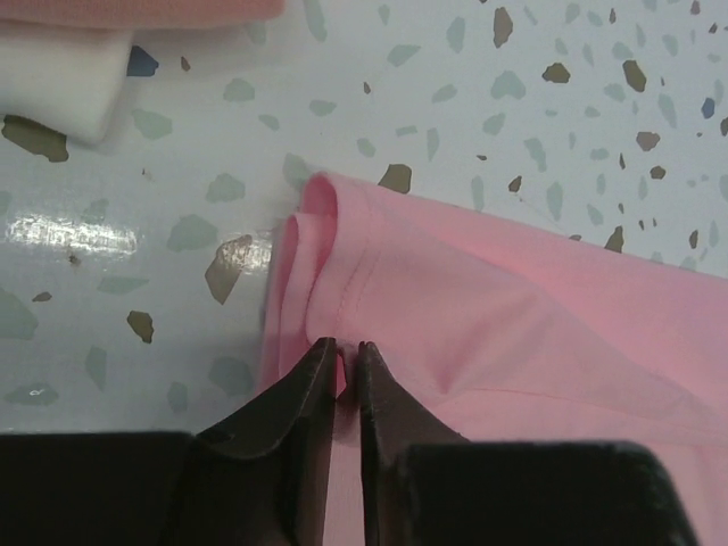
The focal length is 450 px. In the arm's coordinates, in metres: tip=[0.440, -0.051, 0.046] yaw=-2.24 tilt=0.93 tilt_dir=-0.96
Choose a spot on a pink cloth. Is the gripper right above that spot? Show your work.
Pink cloth: pixel (582, 341)
Going straight down, the gripper lands at: (318, 339)
Gap right in the picture ≈ 0.139 m
Gap up in the picture ≈ -0.005 m
Picture right, in the arm's axes = (cos(yaw), sin(yaw)) = (cos(-2.24), sin(-2.24)) = (-0.620, -0.784)
Picture up, in the arm's axes = (-sin(yaw), cos(yaw)) = (0.784, -0.620)
Move = gap right × picture right + gap up × picture up = 0.139 × (-0.620, -0.784) + (-0.005) × (0.784, -0.620) = (-0.090, -0.106) m
Target = tip + move = (0.440, -0.051) + (-0.090, -0.106) = (0.350, -0.157) m
Distance to move = √((-0.090)² + (-0.106)²) = 0.139 m
Lined up (within 0.02 m)? 0.139 ≥ 0.02, so no
